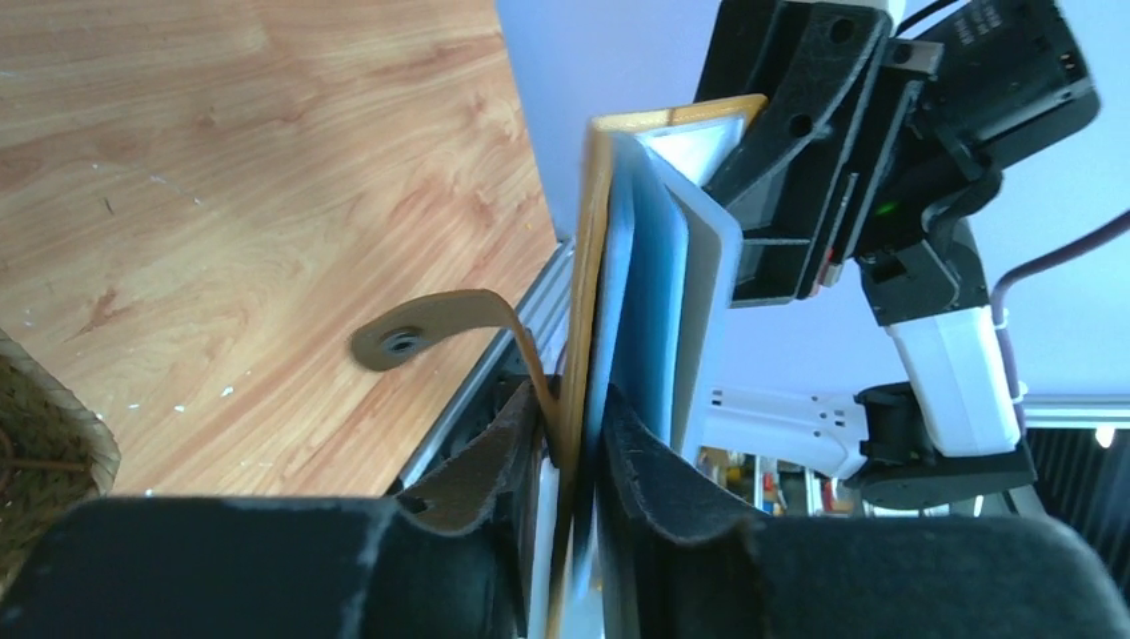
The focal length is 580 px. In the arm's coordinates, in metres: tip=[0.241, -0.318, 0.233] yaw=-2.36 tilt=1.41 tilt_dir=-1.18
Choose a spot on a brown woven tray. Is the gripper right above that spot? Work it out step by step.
Brown woven tray: at (60, 458)
Spot straight below the gripper: (63, 416)
Error right in the image ≈ -0.015 m
Error up in the image ≈ -0.017 m
Image right, in the arm's axes = (cos(yaw), sin(yaw)) = (cos(-2.36), sin(-2.36)) = (-0.710, -0.704)
Image up, in the arm's axes = (-sin(yaw), cos(yaw)) = (0.704, -0.710)
Move = error right · image right + error up · image up = -0.015 · (-0.710, -0.704) + (-0.017) · (0.704, -0.710) = (-0.001, 0.023) m
Goal = tip + move = (0.241, -0.318) + (-0.001, 0.023) = (0.240, -0.295) m
Length of the move = √((-0.001)² + 0.023²) = 0.023 m
Lined up (within 0.02 m)? 0.023 ≥ 0.02, so no
